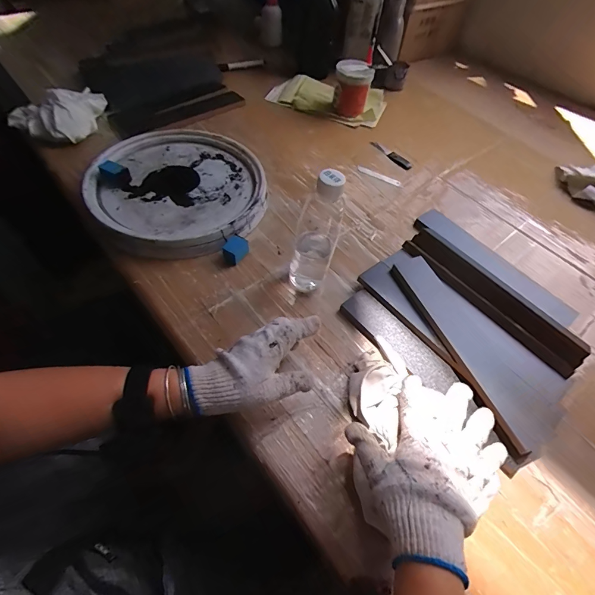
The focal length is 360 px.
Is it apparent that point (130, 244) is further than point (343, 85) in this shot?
No

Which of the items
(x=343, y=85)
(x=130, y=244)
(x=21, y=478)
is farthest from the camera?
(x=343, y=85)

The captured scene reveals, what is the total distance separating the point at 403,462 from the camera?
32.7 centimetres

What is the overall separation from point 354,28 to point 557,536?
3.509 feet

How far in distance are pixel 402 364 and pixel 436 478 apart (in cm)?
15.8

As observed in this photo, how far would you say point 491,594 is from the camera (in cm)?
35.0

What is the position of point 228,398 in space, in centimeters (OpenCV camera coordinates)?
(-6.9, 10.2, 36.1)

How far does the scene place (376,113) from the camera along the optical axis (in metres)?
0.856

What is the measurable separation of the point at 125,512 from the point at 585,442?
599 millimetres

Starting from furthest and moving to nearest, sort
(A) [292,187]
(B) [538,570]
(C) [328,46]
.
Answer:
(C) [328,46]
(A) [292,187]
(B) [538,570]

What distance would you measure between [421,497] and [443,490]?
0.020 m

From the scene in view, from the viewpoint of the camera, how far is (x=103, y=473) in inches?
18.67

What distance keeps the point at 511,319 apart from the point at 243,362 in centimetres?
39.0

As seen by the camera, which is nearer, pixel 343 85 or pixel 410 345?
pixel 410 345

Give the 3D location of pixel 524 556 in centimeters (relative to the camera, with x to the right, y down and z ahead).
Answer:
(23.5, 26.8, 37.0)

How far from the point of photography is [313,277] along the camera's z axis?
53.6cm

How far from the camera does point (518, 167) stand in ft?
2.605

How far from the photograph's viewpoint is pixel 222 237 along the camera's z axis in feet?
1.829

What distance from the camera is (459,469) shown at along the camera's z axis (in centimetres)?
32.8

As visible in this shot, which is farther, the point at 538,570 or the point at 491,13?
the point at 491,13

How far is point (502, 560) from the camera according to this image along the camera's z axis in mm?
367

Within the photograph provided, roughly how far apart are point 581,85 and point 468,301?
3.955ft

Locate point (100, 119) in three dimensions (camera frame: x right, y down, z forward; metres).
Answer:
(-0.406, -0.368, 0.739)
